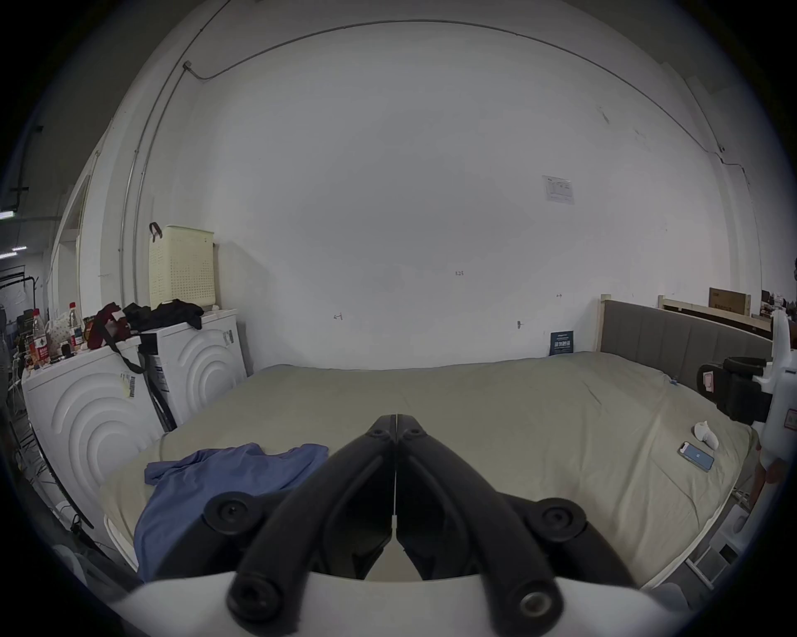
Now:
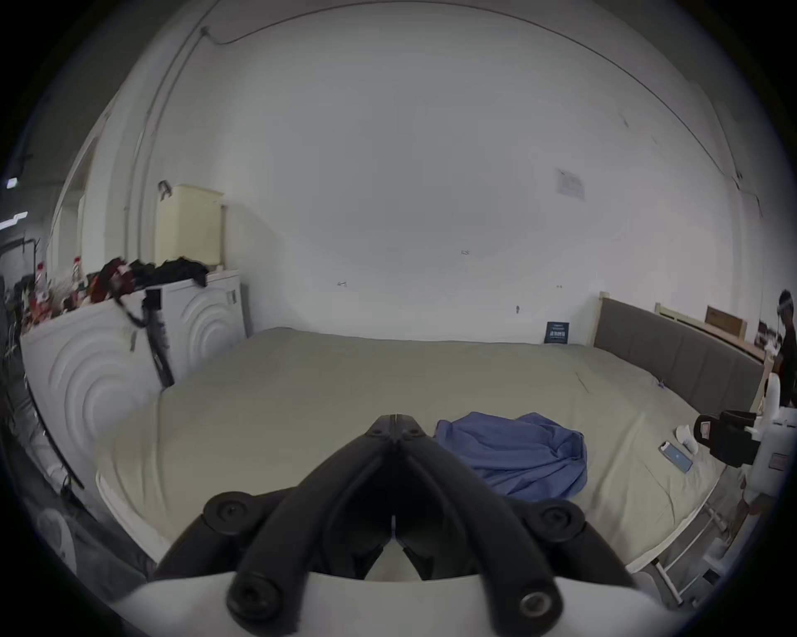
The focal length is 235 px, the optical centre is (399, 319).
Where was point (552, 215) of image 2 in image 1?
[543, 223]
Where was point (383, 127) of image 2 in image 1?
[365, 154]
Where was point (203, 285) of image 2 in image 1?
[198, 327]
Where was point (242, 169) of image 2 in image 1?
[230, 207]
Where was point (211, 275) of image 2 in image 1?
[206, 317]
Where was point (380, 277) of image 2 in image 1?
[375, 306]
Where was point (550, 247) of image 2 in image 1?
[544, 257]
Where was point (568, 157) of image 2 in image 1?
[553, 162]
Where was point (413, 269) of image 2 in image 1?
[408, 296]
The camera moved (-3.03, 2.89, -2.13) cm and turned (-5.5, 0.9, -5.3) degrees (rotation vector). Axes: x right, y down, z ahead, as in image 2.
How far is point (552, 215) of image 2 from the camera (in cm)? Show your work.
Same point in image 1: (543, 223)
Lens distortion: too large to triangulate
Depth ≈ 106.7 cm
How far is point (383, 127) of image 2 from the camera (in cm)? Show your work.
Same point in image 1: (365, 154)
Lens distortion: too large to triangulate
Depth ≈ 98.9 cm
